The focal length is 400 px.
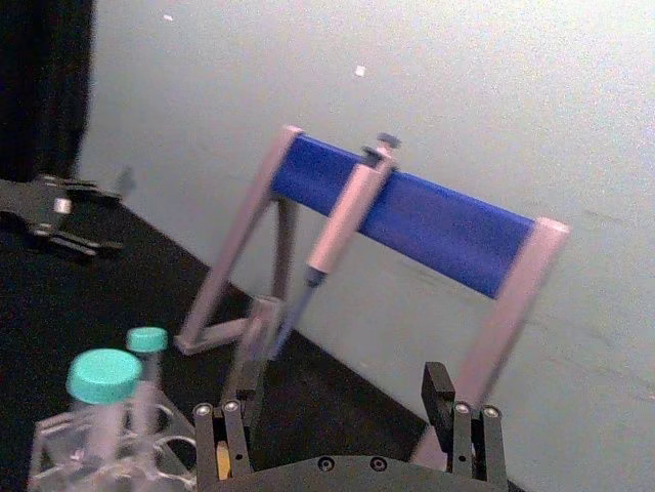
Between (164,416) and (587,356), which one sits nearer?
(164,416)

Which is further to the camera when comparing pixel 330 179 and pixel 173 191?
pixel 173 191

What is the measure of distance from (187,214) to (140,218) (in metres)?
0.142

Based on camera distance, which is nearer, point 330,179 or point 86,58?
point 330,179

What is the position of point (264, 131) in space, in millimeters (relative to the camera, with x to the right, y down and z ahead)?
(-91, -173, 608)

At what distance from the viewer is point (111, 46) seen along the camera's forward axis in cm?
83.0

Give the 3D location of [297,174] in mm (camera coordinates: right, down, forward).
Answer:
(-29, -76, 428)

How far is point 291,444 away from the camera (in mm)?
383

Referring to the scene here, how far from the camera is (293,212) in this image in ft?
1.626

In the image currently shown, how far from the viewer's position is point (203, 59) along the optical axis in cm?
67.4

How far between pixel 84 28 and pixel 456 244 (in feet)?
3.043

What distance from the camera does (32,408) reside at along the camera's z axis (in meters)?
0.331

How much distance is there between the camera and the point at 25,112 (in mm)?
840

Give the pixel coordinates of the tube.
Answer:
(248, 354)

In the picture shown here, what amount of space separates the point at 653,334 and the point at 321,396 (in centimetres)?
32.9

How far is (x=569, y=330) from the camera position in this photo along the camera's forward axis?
393mm

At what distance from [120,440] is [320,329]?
0.350 metres

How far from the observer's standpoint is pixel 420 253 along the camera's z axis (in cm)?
34.6
